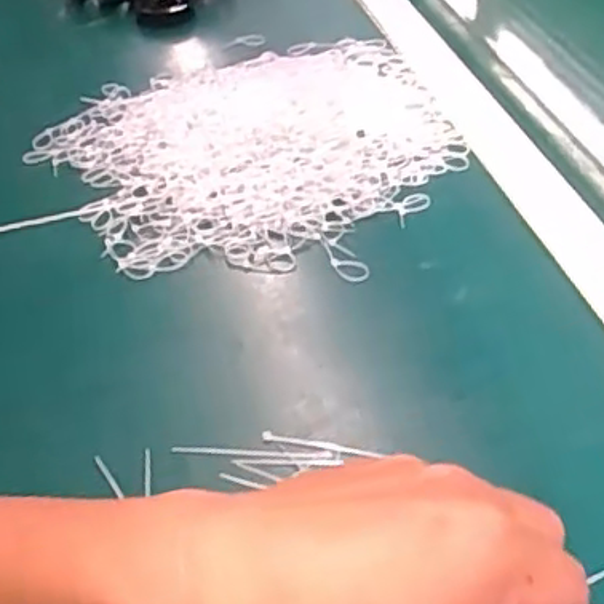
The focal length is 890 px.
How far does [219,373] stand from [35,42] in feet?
1.639

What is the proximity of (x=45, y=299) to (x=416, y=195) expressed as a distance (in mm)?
244

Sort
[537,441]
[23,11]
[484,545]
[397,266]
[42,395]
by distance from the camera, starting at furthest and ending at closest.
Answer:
1. [23,11]
2. [397,266]
3. [42,395]
4. [537,441]
5. [484,545]

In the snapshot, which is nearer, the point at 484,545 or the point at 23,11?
the point at 484,545

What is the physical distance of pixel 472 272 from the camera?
20.35 inches

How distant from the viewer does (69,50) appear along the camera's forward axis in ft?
2.634

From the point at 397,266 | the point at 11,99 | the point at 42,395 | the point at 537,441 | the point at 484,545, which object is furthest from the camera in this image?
the point at 11,99

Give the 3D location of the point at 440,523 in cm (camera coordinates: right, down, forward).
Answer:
(4.1, 6.5, 26.4)

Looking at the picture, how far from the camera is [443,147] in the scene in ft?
2.023

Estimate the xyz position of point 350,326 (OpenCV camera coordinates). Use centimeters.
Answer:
(2.7, 1.4, 49.4)

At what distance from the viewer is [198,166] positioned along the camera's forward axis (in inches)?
24.07

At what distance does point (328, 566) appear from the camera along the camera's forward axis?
25.4 centimetres

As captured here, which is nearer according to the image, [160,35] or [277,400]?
[277,400]

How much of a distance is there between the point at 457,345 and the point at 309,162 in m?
0.190

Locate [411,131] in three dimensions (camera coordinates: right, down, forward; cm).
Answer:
(7.7, -12.0, 62.5)

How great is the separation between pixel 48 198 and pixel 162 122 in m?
0.102

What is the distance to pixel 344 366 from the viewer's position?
1.542ft

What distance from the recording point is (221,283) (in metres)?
0.533

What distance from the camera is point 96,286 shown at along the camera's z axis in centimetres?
54.2

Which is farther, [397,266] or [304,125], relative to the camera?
[304,125]

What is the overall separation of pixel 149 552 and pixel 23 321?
29.3 centimetres

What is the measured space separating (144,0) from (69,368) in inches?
19.09

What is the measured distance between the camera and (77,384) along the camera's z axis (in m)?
0.477
